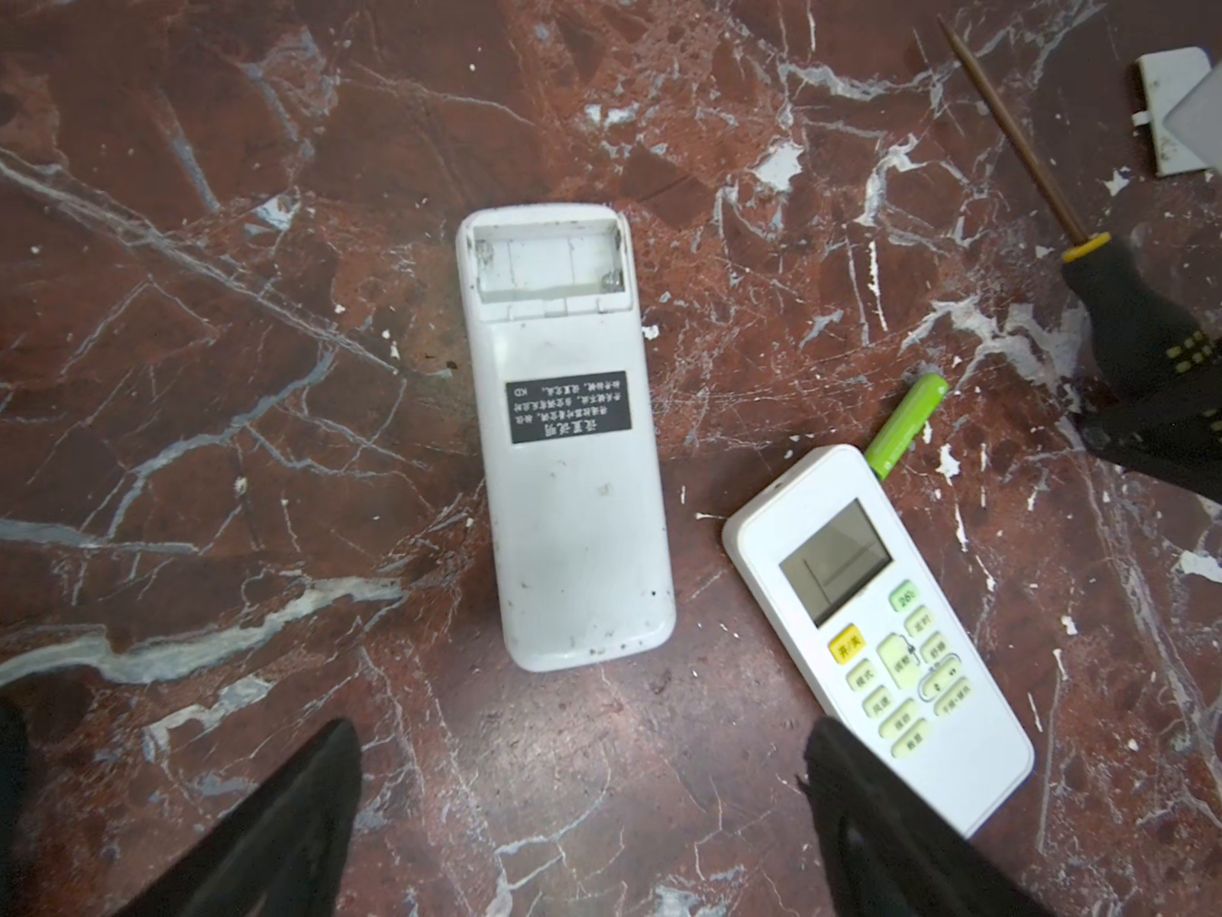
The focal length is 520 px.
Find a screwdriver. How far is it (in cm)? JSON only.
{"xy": [1148, 341], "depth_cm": 18.4}
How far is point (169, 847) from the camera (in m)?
0.149
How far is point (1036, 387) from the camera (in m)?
0.208
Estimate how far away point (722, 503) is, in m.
0.183
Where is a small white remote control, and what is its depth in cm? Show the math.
Pixel: (817, 542)
Opposite edges: (779, 478), (987, 816)
Apparent size = sqrt((987 - 779)^2 + (816 - 478)^2) = 397 px
Real size ≈ 13.3 cm
Depth = focal length * real size / apparent size = 520 * 13.3 / 397 = 17.4 cm
